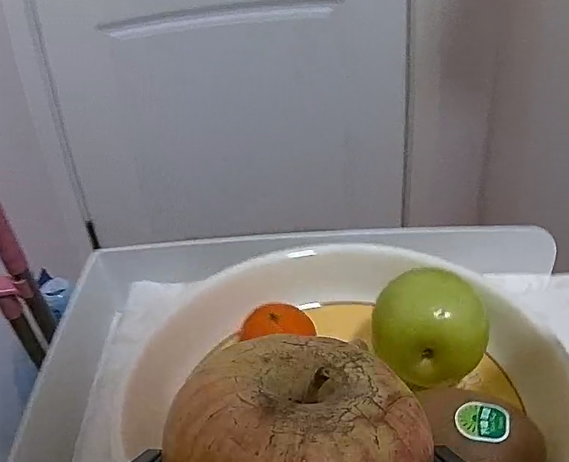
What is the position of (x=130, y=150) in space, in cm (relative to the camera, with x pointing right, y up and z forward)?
(-34.2, 18.8, 120.9)

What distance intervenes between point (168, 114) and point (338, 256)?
0.954m

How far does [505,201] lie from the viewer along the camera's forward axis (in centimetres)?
112.4

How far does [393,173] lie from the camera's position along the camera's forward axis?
1.248 meters

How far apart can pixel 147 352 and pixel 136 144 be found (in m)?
1.028

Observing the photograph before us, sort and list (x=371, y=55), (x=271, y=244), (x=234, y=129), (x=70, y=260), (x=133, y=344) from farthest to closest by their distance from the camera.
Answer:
(x=70, y=260) → (x=234, y=129) → (x=371, y=55) → (x=271, y=244) → (x=133, y=344)

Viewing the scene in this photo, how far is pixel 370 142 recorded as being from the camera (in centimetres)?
120.7

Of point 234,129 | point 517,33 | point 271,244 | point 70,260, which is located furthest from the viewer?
point 70,260

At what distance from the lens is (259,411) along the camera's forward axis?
118mm

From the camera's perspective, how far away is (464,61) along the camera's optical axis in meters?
1.096

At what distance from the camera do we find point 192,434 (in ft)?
0.389

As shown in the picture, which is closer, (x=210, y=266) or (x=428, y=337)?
(x=428, y=337)

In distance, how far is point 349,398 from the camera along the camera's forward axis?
4.85 inches

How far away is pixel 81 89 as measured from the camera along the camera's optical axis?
112.2cm

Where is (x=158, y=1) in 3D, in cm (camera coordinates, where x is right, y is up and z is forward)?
(-25.0, 47.1, 103.3)

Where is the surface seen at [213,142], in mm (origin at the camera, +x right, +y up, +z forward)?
(-155, 198, 1205)

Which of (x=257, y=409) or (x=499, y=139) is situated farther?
(x=499, y=139)

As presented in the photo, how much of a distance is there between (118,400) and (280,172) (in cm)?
105.3

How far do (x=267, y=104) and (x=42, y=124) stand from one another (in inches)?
19.75

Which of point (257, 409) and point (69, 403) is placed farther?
point (69, 403)

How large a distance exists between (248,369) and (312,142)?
1.103 meters

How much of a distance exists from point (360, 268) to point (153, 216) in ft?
3.525

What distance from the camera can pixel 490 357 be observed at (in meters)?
0.255
